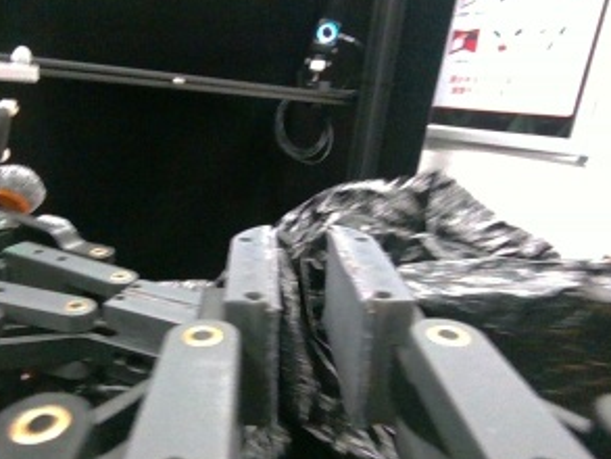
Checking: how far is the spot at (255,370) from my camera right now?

About 0.08 m from the camera.

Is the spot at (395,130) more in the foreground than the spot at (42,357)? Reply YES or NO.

NO

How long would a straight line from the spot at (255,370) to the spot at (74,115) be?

I'd say 1.30 m.

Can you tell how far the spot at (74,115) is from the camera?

That's 1.17 m.

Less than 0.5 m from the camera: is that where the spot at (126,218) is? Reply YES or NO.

NO

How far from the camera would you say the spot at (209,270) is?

The depth is 1.57 m.

